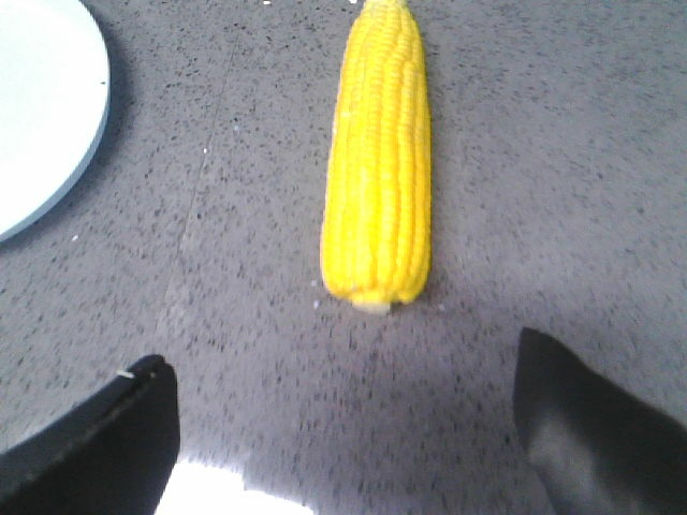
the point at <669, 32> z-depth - 321 mm
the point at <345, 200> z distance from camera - 242 mm
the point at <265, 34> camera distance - 319 mm
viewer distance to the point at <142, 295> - 269 mm
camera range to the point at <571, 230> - 281 mm
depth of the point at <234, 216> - 282 mm
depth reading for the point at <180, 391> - 254 mm
